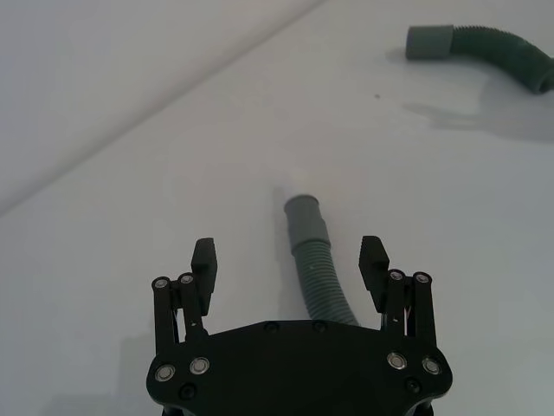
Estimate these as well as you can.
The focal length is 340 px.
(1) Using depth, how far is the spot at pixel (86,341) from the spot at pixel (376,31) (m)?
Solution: 0.426 meters
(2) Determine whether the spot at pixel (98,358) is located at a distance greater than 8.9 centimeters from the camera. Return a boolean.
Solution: true
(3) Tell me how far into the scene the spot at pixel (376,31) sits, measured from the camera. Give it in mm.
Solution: 404 millimeters
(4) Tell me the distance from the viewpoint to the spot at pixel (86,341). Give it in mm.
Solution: 214 millimeters
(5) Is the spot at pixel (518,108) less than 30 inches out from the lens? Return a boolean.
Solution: true
